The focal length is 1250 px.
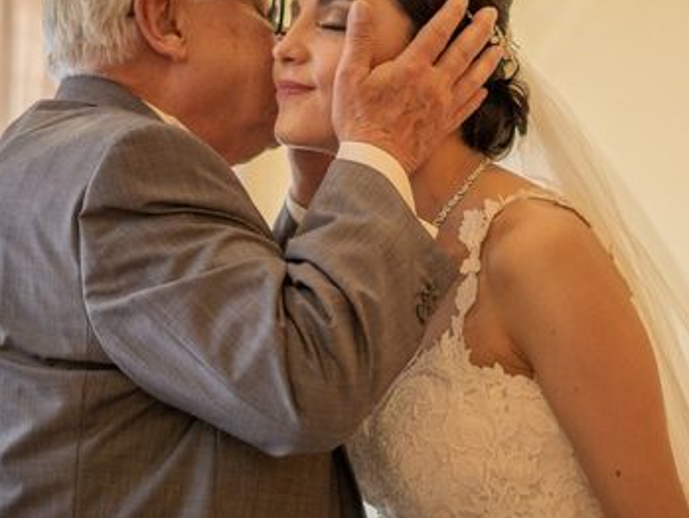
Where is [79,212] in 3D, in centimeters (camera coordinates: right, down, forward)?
(-33, -6, 157)

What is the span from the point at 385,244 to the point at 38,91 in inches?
153

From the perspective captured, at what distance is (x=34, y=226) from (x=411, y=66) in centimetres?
53

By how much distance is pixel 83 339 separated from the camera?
5.28 ft

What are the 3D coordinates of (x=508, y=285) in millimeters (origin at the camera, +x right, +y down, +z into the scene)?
(228, 37, 1733)

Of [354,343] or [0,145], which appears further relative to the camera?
[0,145]

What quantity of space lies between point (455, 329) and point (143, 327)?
50 cm

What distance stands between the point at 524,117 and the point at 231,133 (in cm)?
48

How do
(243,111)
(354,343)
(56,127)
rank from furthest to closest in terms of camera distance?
(243,111)
(56,127)
(354,343)

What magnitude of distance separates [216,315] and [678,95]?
8.06 feet

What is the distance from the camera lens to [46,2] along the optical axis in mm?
2035

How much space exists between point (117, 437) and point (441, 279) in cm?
46

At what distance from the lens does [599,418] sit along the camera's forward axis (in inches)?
64.9

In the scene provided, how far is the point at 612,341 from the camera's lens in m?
1.65

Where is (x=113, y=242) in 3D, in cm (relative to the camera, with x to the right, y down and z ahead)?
(-28, -2, 155)

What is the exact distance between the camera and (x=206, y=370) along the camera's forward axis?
1464mm

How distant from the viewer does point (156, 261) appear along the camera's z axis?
5.01ft

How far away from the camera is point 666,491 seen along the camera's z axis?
1.63 metres

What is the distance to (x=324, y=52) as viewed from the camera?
1909 mm

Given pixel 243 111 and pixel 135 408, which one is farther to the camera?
pixel 243 111

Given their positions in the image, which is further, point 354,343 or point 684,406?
point 684,406

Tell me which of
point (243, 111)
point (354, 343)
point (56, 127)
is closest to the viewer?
point (354, 343)

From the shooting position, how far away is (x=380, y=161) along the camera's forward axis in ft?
5.15
